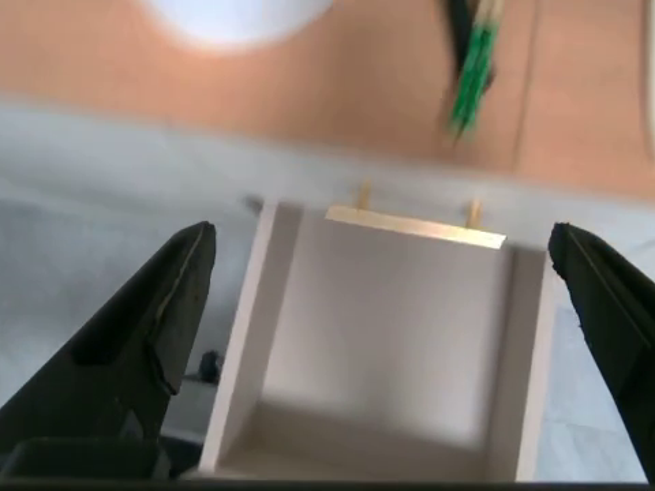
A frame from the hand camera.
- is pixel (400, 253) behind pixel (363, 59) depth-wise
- Yes.
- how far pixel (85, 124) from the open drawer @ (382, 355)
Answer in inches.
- As the crow flies, pixel (85, 124) to the open drawer @ (382, 355) is 18.3 in.
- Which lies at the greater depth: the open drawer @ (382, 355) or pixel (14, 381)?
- Comparing the open drawer @ (382, 355) with pixel (14, 381), the object at greater depth is pixel (14, 381).
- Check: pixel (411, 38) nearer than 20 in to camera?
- Yes.
